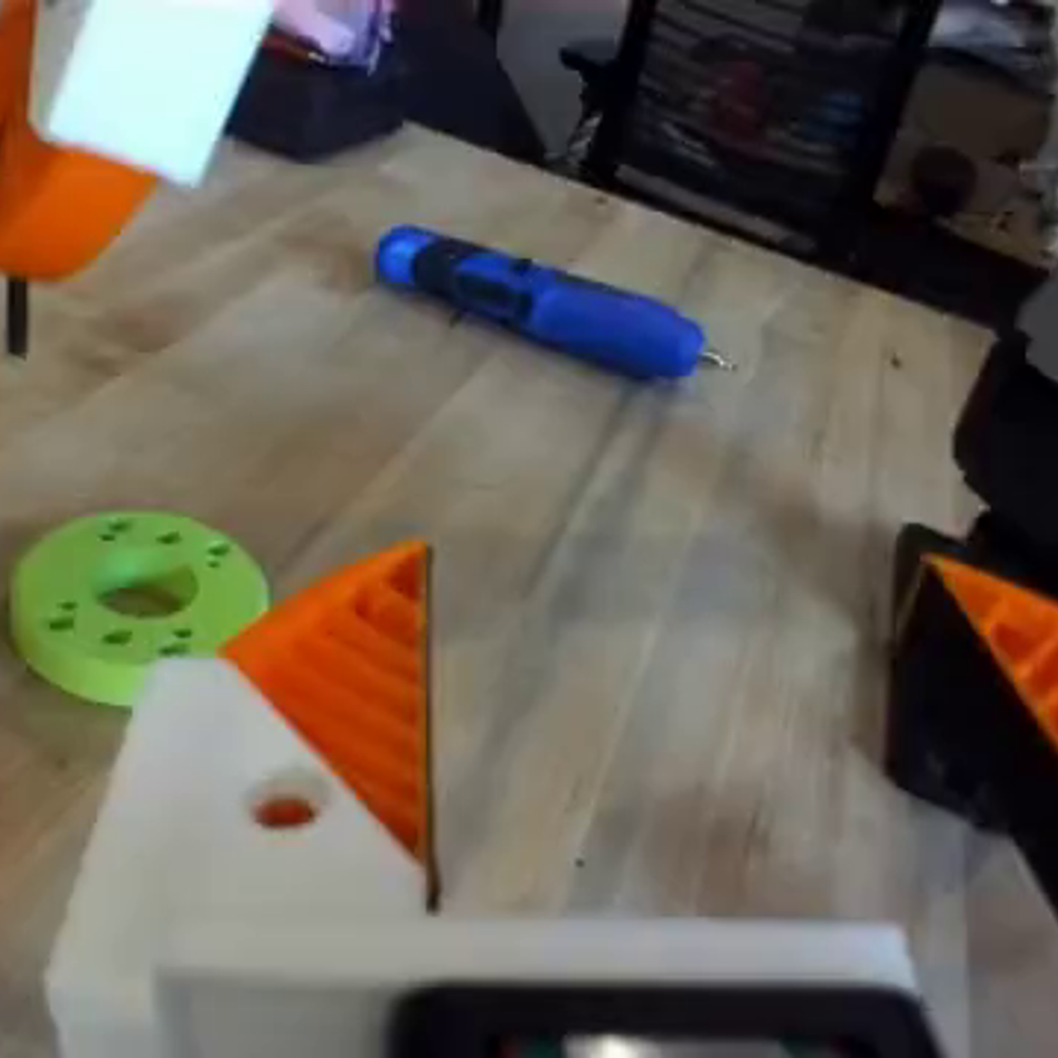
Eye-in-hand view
(1) So how long's the blue screwdriver, in mm? Digits only.
Solution: 246
(2) I'm wondering whether the blue screwdriver is less wide than 64 mm.
Solution: Yes.
